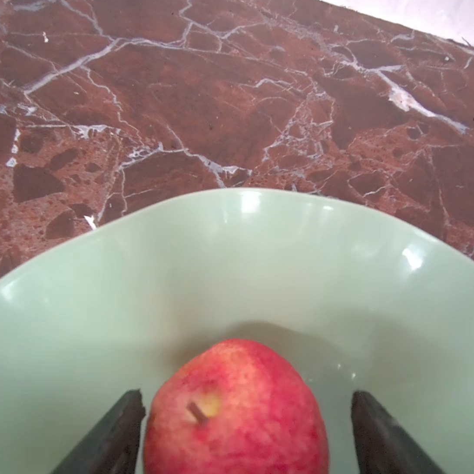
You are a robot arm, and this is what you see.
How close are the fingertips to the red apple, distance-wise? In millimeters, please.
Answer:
14 millimeters
